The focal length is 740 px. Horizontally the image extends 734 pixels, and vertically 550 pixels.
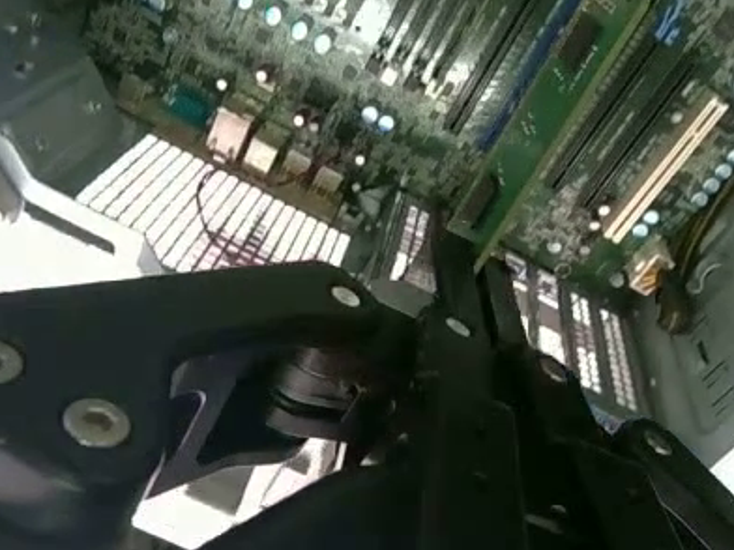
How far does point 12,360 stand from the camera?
0.249ft

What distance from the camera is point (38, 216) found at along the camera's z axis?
0.292 m

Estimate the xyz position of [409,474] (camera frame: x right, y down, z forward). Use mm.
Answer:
(5, 23, 85)

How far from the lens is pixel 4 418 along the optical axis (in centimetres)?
6.9

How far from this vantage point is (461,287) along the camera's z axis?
0.137 metres

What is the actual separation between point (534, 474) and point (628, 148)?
0.301m

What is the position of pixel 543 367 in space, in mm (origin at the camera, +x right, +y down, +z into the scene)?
(30, 16, 123)

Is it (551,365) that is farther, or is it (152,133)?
(152,133)

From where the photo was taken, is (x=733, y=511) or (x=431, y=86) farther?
(x=431, y=86)

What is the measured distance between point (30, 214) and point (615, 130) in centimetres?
27.0

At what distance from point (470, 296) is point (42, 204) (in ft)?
0.692

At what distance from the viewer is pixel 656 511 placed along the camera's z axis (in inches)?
3.47

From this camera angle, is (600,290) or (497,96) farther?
(600,290)

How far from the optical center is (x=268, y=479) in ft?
1.251

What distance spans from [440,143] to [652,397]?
0.168 m

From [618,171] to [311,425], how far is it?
0.309m

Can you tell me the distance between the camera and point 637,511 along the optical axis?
8.7 cm

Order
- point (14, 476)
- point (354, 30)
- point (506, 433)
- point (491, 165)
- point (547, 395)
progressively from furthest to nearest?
point (354, 30) > point (491, 165) > point (547, 395) > point (506, 433) > point (14, 476)

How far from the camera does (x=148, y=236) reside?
314mm

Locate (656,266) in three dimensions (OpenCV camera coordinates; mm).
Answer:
(151, -4, 380)

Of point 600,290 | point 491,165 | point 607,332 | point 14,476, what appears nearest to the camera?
point 14,476

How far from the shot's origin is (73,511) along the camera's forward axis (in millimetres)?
68

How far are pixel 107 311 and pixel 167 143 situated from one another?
0.306 m
